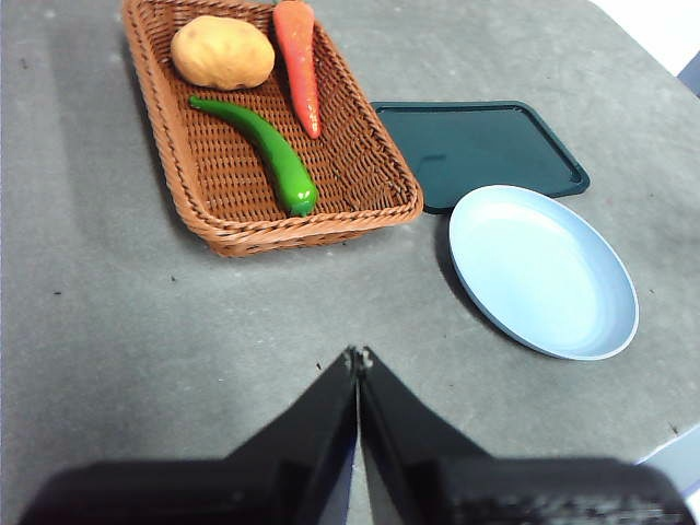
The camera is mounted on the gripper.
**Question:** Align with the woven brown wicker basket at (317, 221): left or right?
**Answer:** Hmm, left.

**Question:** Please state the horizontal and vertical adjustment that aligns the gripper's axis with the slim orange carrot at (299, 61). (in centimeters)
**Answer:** Move the gripper 6 cm left and 9 cm up.

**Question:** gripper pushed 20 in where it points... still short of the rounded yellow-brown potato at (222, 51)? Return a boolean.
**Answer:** False

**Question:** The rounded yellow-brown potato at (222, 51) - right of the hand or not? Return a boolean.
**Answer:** False

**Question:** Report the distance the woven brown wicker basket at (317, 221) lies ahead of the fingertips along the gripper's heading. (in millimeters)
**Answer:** Estimated 229 mm.

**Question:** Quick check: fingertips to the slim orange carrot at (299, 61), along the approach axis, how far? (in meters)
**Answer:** I'd say 0.40 m.

